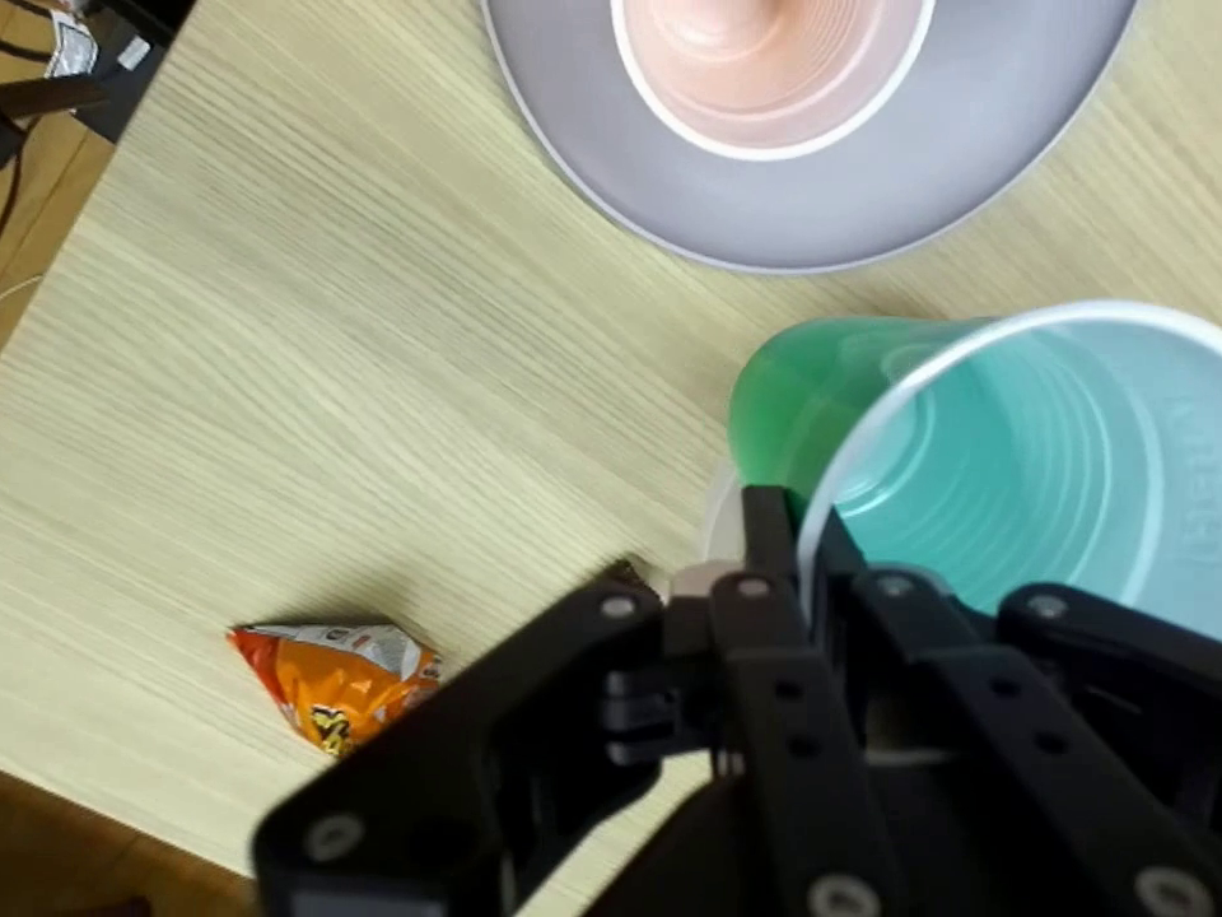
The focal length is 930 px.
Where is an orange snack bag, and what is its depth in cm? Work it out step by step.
Position in the image: (345, 676)
Opposite edges: (276, 702), (383, 624)
Size in the image = √((383 - 276)² + (702 - 624)²) = 132 px
True size ≈ 6.5 cm
Distance = focal length × true size / size in the image = 930 × 6.5 / 132 = 45.8 cm
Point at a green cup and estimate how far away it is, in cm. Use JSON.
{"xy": [1069, 443], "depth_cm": 19.4}
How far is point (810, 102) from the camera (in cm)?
39.3
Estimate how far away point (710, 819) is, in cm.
8.9
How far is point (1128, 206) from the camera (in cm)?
42.3
